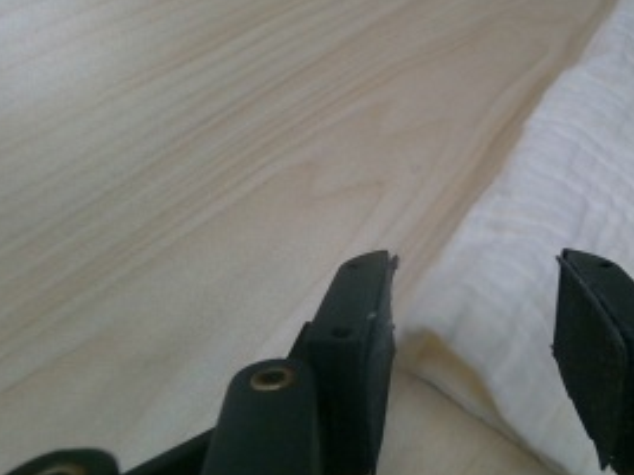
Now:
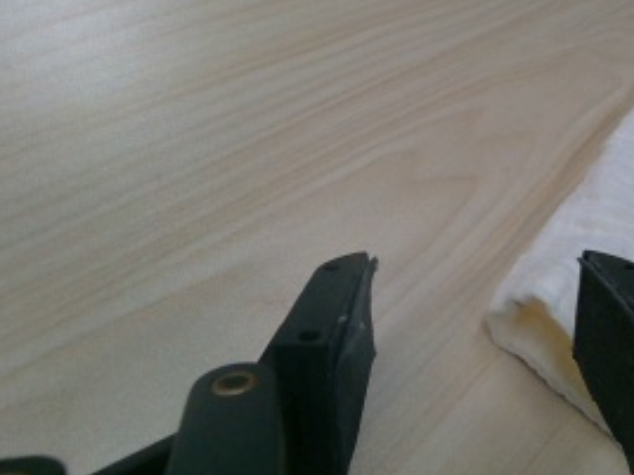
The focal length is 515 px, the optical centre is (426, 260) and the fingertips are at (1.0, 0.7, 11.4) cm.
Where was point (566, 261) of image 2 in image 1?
[468, 277]
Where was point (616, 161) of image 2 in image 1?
[531, 148]
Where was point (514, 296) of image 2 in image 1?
[408, 328]
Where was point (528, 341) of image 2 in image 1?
[437, 368]
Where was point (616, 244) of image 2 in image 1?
[524, 248]
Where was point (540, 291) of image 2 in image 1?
[430, 321]
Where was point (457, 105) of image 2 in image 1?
[361, 100]
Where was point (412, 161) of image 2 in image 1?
[311, 174]
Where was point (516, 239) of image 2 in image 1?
[428, 249]
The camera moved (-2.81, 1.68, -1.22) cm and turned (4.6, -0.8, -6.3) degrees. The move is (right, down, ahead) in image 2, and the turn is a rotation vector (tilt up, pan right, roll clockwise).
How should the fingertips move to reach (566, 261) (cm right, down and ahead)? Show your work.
Same point in image 1: (468, 277)
Lens distortion: small
With the camera's turn undone = (468, 277) rotated by (-4.6, 0.8, 6.3) degrees = (471, 324)
Disparity in x = 471 - 566 = -95 px
Pixels from centre = 471 - 426 = 45 px
Depth = (focal length × move right - pixels from centre × move ahead) / disparity = (515 × (-2.81) - 45 × (-1.22)) / (-95) = (-1447.15 - (-54.9)) / (-95) = -1392.25 / (-95) = 14.7 cm
Right of the camera = (x - centre x) × depth / focal length = (566 - 426) × 14.7 / 515 = 4.0 cm
Down from the camera = (y - centre y) × depth / focal length = (261 - 260) × 14.7 / 515 = 0.0 cm
Offset = (right, down, depth) - fingertips = (4.0, 0.0, 14.7) - (1.0, 0.7, 11.4) = (3.0, -0.7, 3.3) cm
Would closing now pinch that exact spot? no
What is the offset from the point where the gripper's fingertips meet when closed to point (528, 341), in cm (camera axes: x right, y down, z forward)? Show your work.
Same point in image 1: (437, 368)
Lens distortion: small
With the camera's turn undone = (437, 368) rotated by (-4.6, 0.8, 6.3) degrees = (430, 413)
Disparity in x = 430 - 528 = -98 px
Pixels from centre = 430 - 426 = 4 px
Depth = (focal length × move right - pixels from centre × move ahead) / disparity = (515 × (-2.81) - 4 × (-1.22)) / (-98) = (-1447.15 - (-4.88)) / (-98) = -1442.27 / (-98) = 14.7 cm
Right of the camera = (x - centre x) × depth / focal length = (528 - 426) × 14.7 / 515 = 2.9 cm
Down from the camera = (y - centre y) × depth / focal length = (341 - 260) × 14.7 / 515 = 2.3 cm
Offset = (right, down, depth) - fingertips = (2.9, 2.3, 14.7) - (1.0, 0.7, 11.4) = (1.9, 1.6, 3.3) cm
Would closing now pinch that exact spot? no
